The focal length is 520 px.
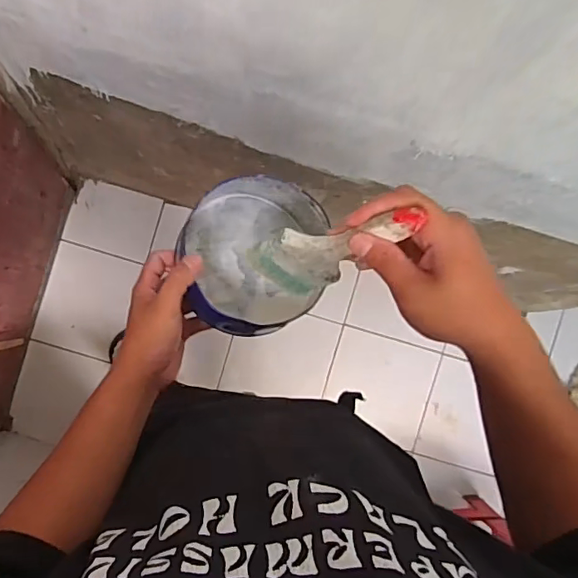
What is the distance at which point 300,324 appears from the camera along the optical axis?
4.739 ft

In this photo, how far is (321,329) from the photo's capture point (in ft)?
4.785

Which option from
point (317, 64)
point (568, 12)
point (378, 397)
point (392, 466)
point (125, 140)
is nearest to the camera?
point (392, 466)

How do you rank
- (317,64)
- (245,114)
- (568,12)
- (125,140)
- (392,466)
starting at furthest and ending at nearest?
(125,140)
(245,114)
(317,64)
(568,12)
(392,466)

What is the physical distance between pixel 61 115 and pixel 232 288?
0.763 meters

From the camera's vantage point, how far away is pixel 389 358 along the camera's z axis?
4.954ft

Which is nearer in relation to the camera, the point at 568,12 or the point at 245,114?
the point at 568,12

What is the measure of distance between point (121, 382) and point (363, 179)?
2.253 ft

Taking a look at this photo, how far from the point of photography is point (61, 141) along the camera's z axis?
1186 mm

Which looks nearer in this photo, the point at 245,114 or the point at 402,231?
the point at 402,231

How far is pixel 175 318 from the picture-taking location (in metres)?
0.451

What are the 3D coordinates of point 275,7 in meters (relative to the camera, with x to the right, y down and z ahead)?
(-0.024, -0.305, 0.632)

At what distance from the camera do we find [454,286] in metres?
0.387

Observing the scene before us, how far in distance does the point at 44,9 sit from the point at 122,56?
0.385 feet

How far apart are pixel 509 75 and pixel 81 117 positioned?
0.780 metres

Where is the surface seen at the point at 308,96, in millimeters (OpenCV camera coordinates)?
(18, -258, 783)

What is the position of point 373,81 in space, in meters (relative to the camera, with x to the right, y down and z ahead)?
(0.095, -0.250, 0.720)

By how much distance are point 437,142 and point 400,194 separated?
0.466 meters

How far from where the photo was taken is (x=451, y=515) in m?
0.435

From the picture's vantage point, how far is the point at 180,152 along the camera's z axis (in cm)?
109.1

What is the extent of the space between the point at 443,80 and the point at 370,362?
0.952 m

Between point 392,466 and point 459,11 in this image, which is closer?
point 392,466

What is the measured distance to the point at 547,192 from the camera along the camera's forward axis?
880 mm
